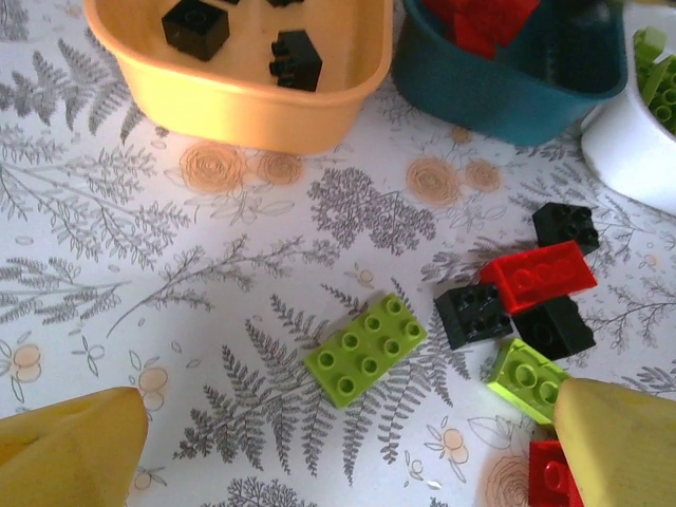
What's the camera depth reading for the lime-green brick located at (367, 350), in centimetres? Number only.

21.5

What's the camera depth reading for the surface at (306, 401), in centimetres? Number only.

20.8

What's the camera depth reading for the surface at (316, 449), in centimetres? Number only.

20.0

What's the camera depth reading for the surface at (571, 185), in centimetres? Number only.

31.7

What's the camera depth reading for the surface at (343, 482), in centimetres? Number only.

19.6

